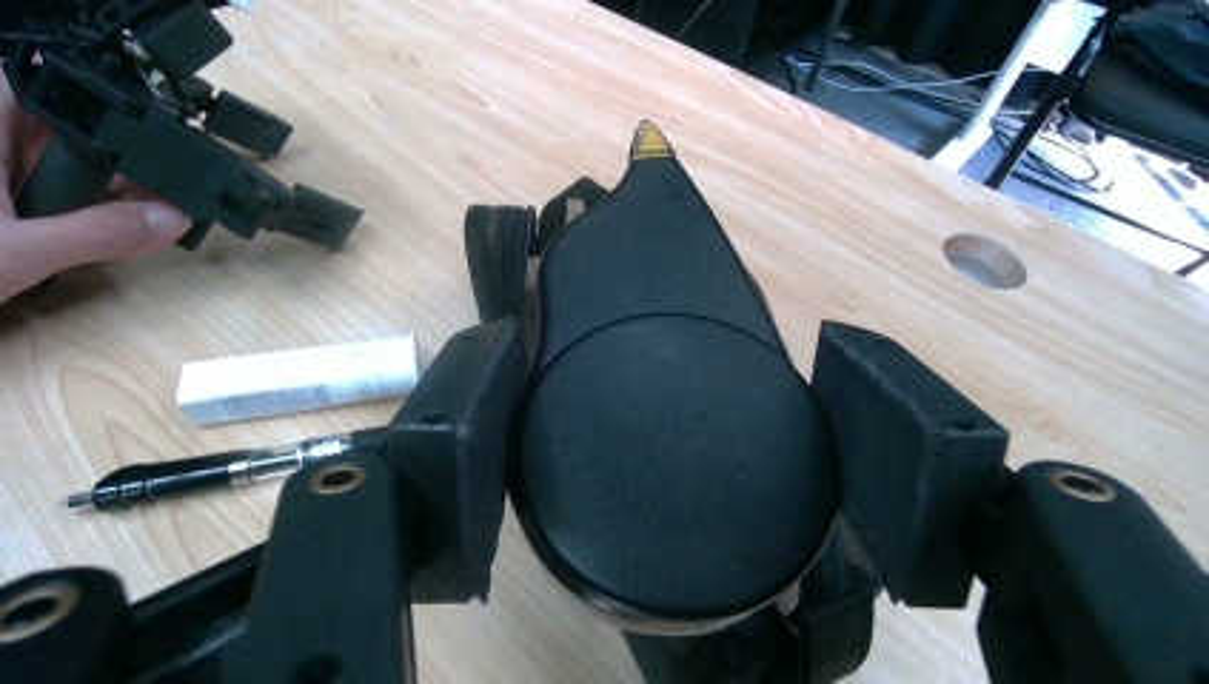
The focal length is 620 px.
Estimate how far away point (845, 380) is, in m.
0.09
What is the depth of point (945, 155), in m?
1.64
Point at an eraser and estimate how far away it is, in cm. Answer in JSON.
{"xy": [240, 389], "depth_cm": 23.6}
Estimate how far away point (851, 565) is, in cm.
16.1
